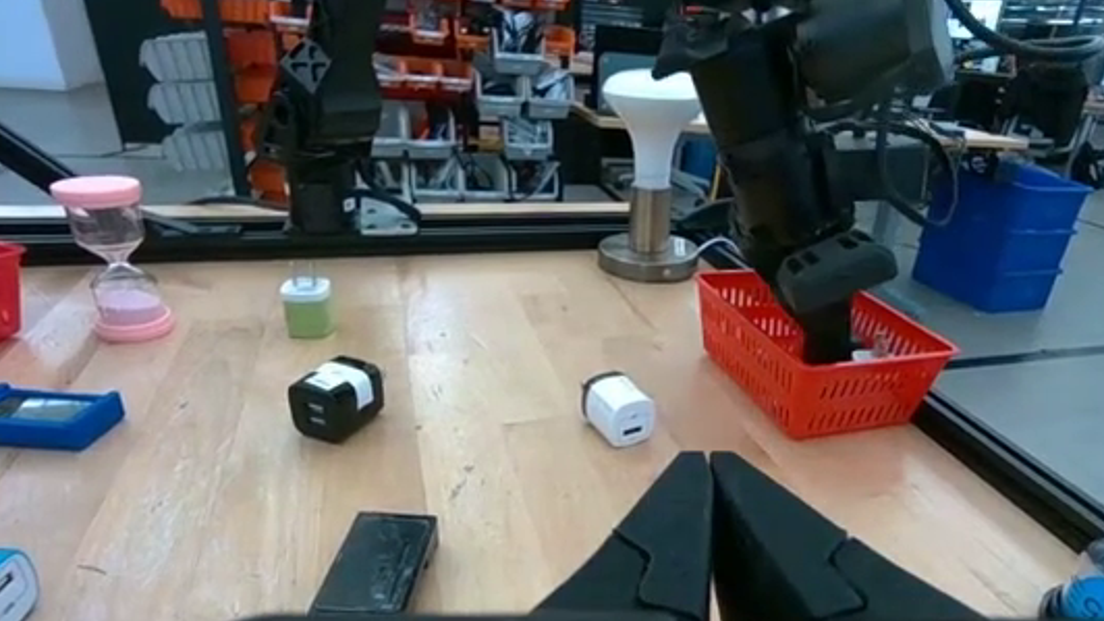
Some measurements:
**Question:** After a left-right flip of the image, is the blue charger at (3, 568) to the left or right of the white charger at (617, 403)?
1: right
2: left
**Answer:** 1

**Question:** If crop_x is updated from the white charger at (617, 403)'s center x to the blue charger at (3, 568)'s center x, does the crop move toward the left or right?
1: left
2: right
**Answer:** 1

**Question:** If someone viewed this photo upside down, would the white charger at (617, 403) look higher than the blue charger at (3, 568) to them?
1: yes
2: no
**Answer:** 2

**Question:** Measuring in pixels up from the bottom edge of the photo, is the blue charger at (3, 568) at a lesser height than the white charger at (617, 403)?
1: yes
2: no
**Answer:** 1

